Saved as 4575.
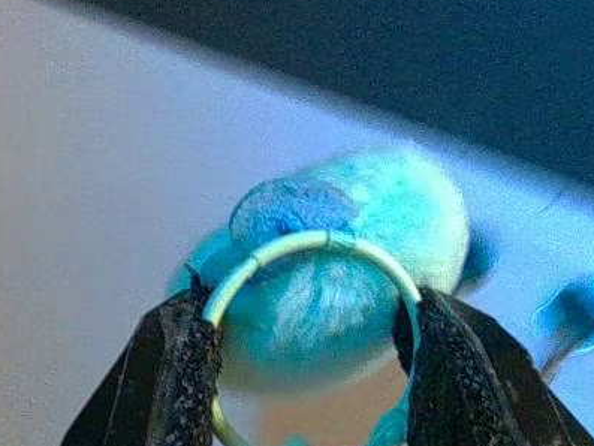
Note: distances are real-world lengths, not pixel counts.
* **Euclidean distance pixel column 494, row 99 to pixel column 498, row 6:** 3 cm.
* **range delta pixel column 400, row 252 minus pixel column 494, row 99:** -9 cm.
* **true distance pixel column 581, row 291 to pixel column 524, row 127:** 5 cm.
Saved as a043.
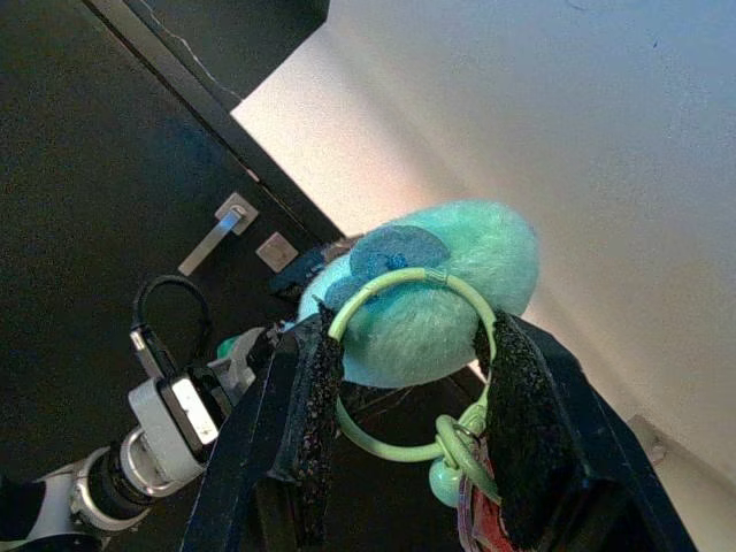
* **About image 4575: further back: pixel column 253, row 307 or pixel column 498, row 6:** Pixel column 498, row 6.
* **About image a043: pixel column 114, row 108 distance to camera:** 77 cm.
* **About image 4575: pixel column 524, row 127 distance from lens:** 19 cm.
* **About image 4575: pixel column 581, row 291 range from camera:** 17 cm.
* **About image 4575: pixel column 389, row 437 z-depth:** 11 cm.
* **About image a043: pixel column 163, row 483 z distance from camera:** 27 cm.
